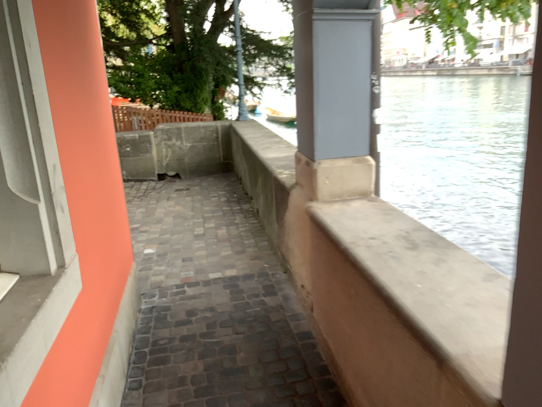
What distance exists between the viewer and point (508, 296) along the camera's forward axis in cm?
127

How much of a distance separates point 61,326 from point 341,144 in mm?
1645

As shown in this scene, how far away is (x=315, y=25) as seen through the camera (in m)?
2.26

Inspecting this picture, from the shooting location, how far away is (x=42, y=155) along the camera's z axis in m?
1.45

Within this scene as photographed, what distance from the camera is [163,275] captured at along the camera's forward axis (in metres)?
3.31

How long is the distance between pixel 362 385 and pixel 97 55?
79.9 inches

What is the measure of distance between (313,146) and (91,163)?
115 cm

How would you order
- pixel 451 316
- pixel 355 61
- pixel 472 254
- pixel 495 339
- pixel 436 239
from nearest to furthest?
pixel 495 339, pixel 451 316, pixel 472 254, pixel 436 239, pixel 355 61

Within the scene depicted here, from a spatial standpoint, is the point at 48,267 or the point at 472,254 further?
the point at 472,254

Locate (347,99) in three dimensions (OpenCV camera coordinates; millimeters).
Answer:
(436, -561, 2451)

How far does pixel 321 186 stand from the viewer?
2498mm

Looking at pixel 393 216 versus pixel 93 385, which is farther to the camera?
pixel 393 216

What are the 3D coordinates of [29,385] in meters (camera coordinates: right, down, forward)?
(-0.59, 0.45, 1.14)

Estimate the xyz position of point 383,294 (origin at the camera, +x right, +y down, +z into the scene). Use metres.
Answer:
(0.37, 0.29, 1.44)

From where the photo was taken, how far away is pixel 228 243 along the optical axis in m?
3.90

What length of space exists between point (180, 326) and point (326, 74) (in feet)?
5.27

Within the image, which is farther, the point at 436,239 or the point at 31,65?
the point at 436,239

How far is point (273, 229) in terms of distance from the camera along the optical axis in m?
3.45

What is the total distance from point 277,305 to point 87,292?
1.32 m

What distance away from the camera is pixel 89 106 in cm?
209

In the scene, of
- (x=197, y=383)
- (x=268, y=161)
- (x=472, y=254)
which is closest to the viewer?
(x=472, y=254)

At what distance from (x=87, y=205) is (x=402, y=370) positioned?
1.35 metres

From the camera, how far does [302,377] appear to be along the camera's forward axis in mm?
2119
